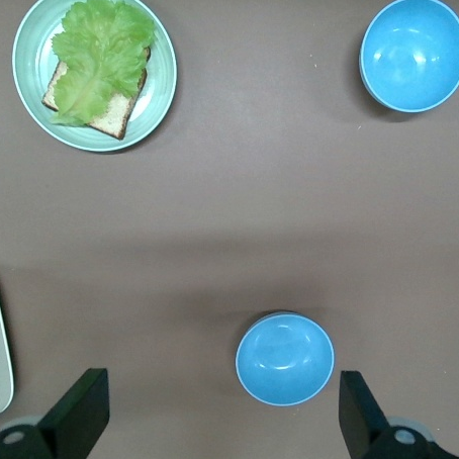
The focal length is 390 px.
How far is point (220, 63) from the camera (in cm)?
50.6
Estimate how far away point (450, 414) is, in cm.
61.9
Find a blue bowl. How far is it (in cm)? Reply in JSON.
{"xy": [415, 43], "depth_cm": 51.0}
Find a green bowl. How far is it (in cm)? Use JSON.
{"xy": [35, 62], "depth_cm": 48.9}
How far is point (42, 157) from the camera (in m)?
0.516
